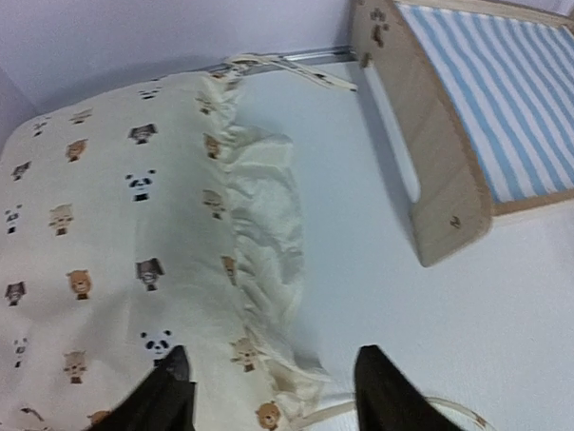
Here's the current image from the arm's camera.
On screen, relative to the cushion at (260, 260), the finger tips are lower.
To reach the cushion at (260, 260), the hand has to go left.
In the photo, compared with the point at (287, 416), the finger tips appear higher.
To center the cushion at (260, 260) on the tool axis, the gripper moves 19 millimeters left and 110 millimeters down.
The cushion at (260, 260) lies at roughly 328 millimeters from the camera.
